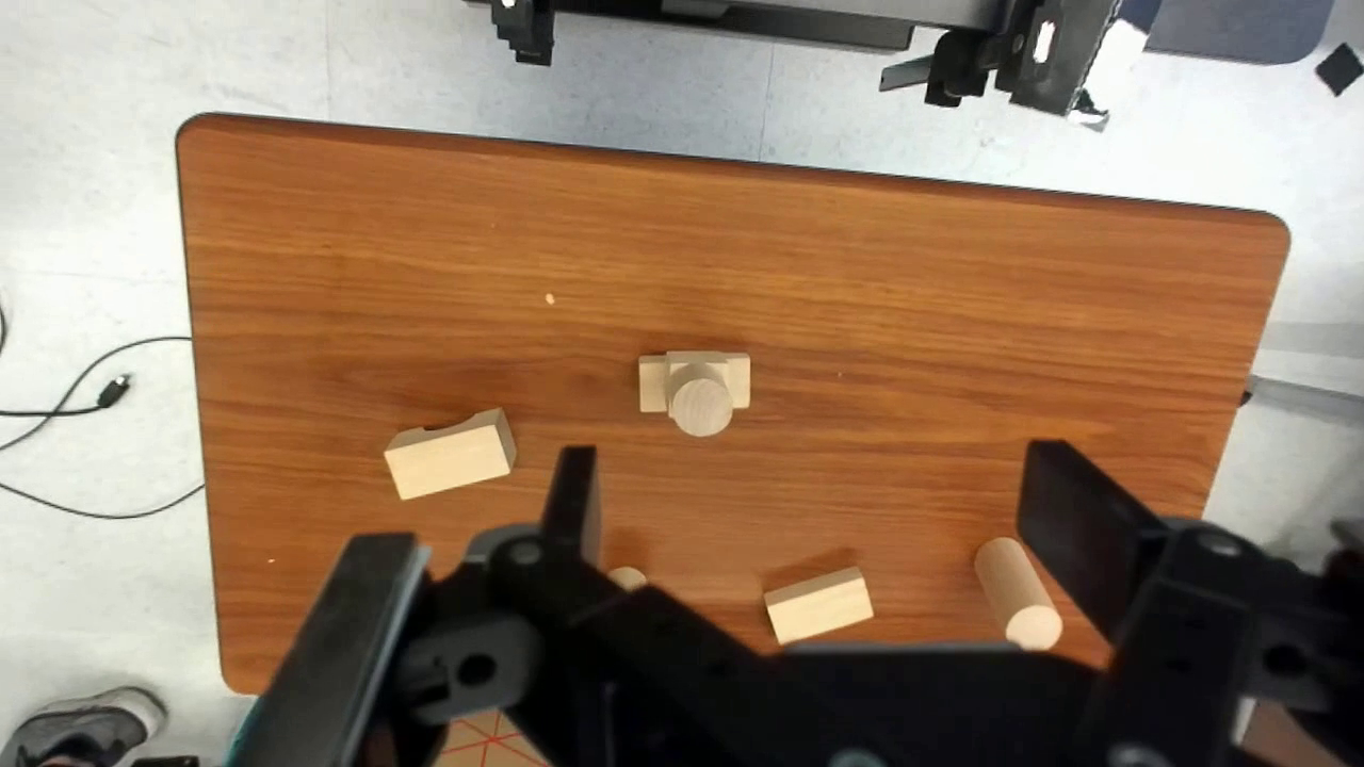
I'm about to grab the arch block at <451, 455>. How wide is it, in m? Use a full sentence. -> Side to side, the width of the arch block at <451, 455> is about 0.034 m.
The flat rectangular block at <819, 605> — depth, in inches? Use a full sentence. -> The camera sees the flat rectangular block at <819, 605> at a depth of 20.4 in.
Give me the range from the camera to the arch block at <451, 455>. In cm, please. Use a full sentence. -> The distance from the camera to the arch block at <451, 455> is 42.7 cm.
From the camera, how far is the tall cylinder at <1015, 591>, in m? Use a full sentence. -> The tall cylinder at <1015, 591> appears at a camera distance of 0.500 m.
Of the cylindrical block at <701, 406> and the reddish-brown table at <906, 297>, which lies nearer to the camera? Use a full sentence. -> From the camera's viewpoint, the closer of the cylindrical block at <701, 406> and the reddish-brown table at <906, 297> is the cylindrical block.
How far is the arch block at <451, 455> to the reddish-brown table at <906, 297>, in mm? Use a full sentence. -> The segment joining the arch block at <451, 455> and the reddish-brown table at <906, 297> has a length of 271 mm.
